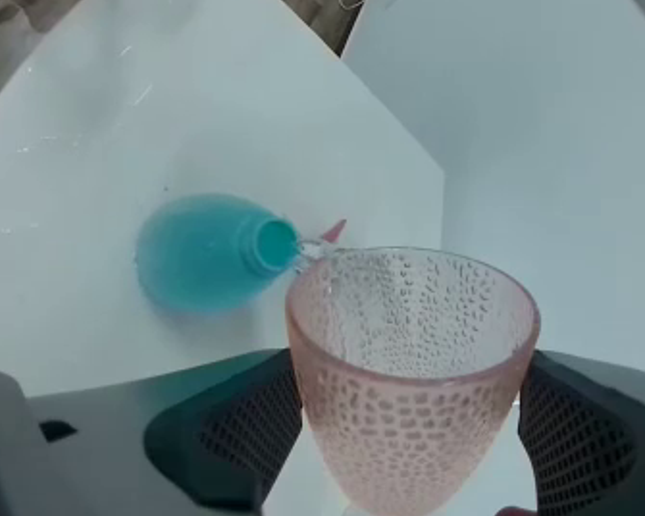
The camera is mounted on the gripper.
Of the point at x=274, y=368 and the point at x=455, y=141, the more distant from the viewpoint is the point at x=455, y=141.
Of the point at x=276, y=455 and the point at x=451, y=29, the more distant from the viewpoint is the point at x=451, y=29.
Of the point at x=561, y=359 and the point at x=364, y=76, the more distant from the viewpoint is the point at x=364, y=76.
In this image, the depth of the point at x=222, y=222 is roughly 15 centimeters.
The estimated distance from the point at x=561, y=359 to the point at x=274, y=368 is 9 centimeters.
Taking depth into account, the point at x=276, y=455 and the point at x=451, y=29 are 115 centimeters apart.
